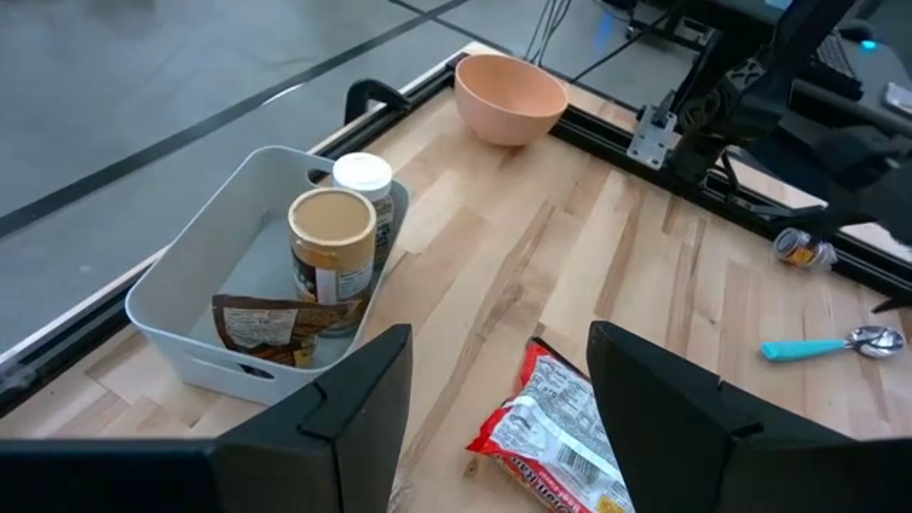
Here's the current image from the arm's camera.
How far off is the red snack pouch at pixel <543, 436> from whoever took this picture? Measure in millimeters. 327mm
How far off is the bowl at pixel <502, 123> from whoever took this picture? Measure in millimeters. 558mm
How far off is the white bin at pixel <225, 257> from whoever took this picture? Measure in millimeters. 376mm
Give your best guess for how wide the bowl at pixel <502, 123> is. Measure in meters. 0.142m
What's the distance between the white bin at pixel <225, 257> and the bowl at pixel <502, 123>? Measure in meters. 0.345m
